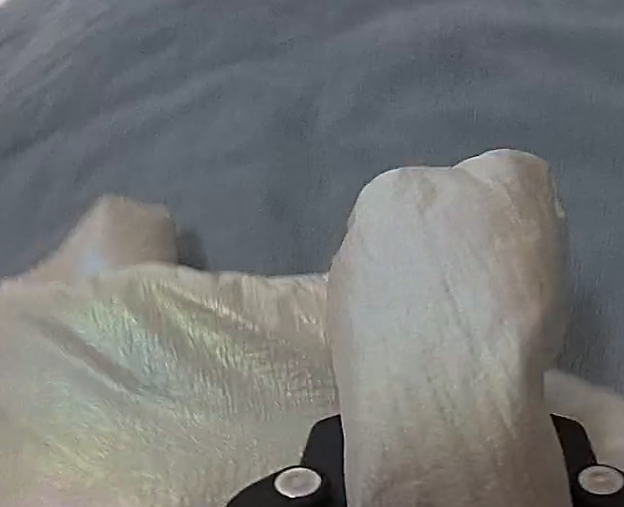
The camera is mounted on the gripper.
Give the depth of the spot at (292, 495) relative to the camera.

3.5 inches

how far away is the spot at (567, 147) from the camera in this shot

10.9 inches

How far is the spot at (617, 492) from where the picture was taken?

3.0 inches

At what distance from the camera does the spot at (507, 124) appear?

11.8 inches

